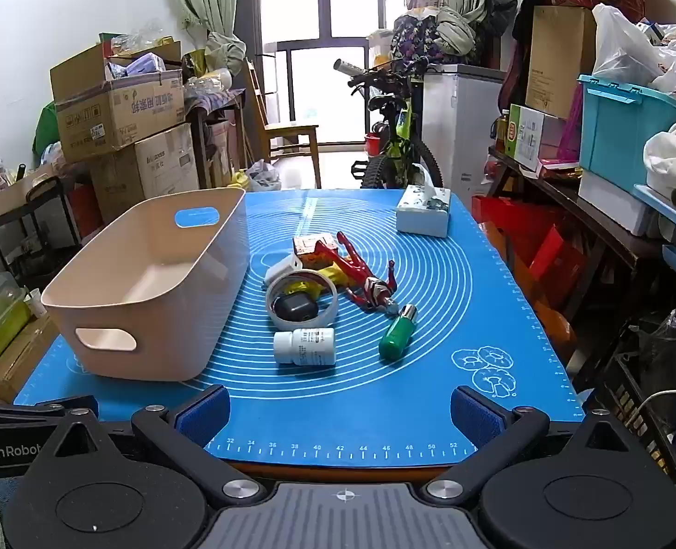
Q1. In this picture, how far from the camera is the point at (281, 44)? Measure in feet.
A1. Roughly 8.8 feet.

Q2. How far does the point at (219, 122) lie from the point of view of this shot? Measure in feet.
A2. Roughly 5.5 feet.

Q3. 3 feet: is the point at (362, 304) farther than that from the camera? (yes/no)
A3. No.

Q4. How far away does the point at (150, 160) sit from the point where this was shot? Measure in feet.
A4. Roughly 3.4 feet.

Q5. does the point at (328, 66) exceed 14 feet in distance from the camera
(yes/no)
A5. No.

Q6. From the camera, how far is the point at (230, 202)? Measure in feet.
A6. Roughly 1.7 feet.

Q7. the depth at the point at (203, 69)? Measure in feet.
A7. Roughly 5.5 feet.

